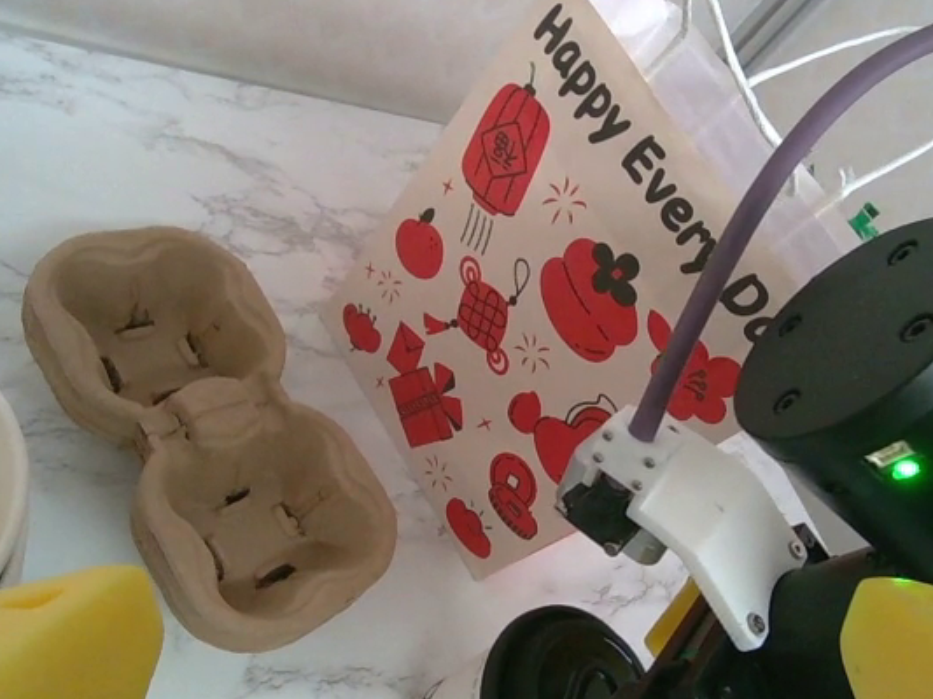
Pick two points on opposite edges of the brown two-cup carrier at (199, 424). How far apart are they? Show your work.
Real size: about 21.5 cm
Opposite edges: (83, 236), (323, 623)
Apparent size = sqrt((323 - 83)^2 + (623 - 236)^2) = 455 px
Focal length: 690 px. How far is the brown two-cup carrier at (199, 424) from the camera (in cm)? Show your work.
Depth = focal length * real size / apparent size = 690 * 21.5 / 455 = 32.6 cm
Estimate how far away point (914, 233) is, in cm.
13.7
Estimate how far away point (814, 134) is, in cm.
17.1
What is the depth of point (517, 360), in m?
0.361
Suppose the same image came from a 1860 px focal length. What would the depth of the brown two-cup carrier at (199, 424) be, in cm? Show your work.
Depth = focal length * real size / apparent size = 1860 * 21.5 / 455 = 87.9 cm
